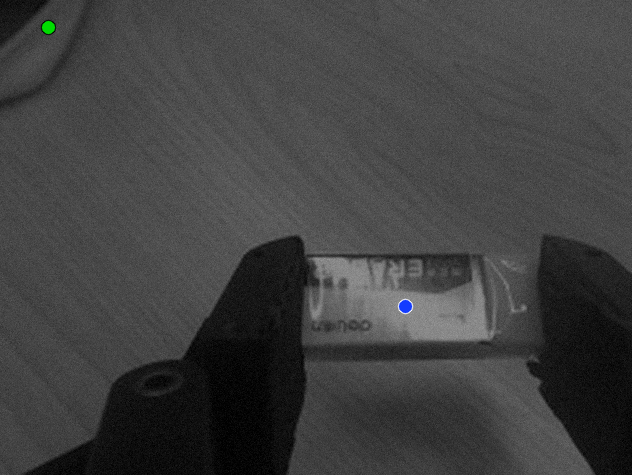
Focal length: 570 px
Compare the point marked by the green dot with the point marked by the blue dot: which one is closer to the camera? the point marked by the blue dot
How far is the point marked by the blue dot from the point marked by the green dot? approx. 18.5 centimeters
